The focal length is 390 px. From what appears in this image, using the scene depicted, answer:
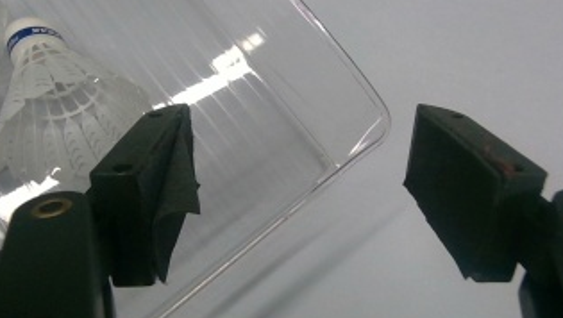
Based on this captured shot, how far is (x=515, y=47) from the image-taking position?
0.838 feet

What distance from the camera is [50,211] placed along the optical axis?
73mm

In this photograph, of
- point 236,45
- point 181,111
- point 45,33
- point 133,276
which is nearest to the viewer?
point 133,276

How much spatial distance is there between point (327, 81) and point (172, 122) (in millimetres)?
148

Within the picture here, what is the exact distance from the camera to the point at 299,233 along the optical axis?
20.6 centimetres

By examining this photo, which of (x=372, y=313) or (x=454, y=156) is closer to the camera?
(x=454, y=156)

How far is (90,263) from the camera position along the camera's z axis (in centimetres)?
6.0

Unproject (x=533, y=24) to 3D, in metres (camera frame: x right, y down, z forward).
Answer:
(0.172, -0.092, 0.262)

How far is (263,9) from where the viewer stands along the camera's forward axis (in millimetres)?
235

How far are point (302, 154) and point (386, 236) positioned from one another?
2.54 inches

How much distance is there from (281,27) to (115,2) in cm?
9.7

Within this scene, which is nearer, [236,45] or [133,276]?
[133,276]

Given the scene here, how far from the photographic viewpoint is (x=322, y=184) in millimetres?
214

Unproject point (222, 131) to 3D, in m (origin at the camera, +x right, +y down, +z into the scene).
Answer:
(-0.032, -0.015, 0.213)

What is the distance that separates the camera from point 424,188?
0.102 meters

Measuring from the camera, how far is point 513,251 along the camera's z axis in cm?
8.0

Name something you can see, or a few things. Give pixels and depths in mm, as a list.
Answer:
- bin [306, 95]: 225 mm

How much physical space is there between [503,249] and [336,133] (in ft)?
0.484
